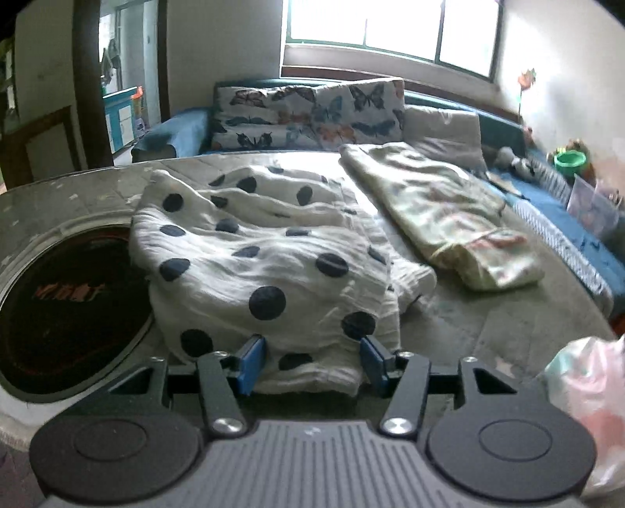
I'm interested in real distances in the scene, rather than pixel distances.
range the spot at <79, 372> to the spot at <529, 180>: 2.2m
farther object (the spot at <186, 103> | the spot at <415, 174>): the spot at <186, 103>
distance between the spot at <415, 174> and the spot at <537, 186>: 1.7m
the spot at <347, 448> / the spot at <186, 103> distance: 2.0m
the spot at <385, 128> depth from viewpoint: 1.5m
less depth (the spot at <529, 180> vs the spot at <347, 448>): the spot at <347, 448>
